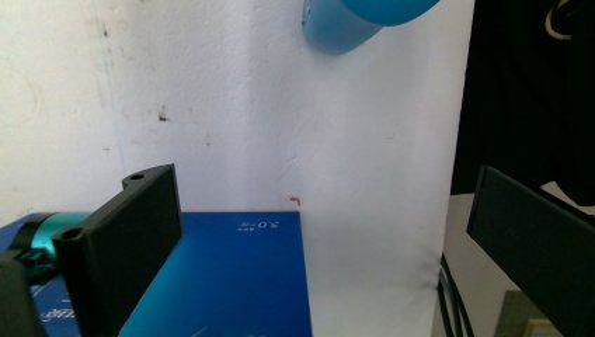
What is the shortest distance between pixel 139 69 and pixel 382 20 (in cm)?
21.2

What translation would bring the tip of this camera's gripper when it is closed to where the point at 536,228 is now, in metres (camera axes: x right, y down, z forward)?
(0.049, 0.007, -0.039)

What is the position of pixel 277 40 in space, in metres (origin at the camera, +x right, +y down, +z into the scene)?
(-0.017, -0.104, 0.245)

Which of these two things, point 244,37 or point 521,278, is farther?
point 244,37

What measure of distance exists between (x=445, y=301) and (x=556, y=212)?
10.85 inches

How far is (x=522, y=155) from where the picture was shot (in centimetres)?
34.8

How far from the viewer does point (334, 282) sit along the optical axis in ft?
1.010

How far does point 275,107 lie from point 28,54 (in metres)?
0.200

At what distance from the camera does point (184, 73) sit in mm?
249

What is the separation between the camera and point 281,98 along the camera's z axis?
257 millimetres

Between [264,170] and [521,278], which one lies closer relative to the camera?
[521,278]

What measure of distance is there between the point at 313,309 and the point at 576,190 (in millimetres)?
346

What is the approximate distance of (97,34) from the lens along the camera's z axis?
23.9 centimetres

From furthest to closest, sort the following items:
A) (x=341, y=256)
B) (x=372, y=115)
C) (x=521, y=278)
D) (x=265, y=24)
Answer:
(x=341, y=256), (x=372, y=115), (x=265, y=24), (x=521, y=278)

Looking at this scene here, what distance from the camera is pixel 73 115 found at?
0.835 feet

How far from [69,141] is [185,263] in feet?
0.522

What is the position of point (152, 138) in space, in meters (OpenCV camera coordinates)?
(-0.126, -0.026, 0.262)

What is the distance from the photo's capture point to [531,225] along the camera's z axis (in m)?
0.076

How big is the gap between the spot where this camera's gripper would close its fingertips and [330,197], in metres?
0.172

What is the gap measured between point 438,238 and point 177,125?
0.267 metres

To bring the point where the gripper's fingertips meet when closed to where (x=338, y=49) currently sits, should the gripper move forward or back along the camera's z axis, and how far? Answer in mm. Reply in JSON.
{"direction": "forward", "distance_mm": 103}

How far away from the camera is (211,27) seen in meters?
0.240

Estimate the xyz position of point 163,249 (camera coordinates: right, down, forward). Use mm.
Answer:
(-38, 23, 86)

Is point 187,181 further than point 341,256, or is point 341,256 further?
point 341,256

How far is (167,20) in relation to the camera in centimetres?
23.8

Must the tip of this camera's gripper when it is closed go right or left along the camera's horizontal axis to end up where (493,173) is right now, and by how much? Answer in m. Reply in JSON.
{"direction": "right", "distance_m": 0.047}

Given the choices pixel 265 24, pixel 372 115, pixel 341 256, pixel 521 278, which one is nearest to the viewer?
pixel 521 278
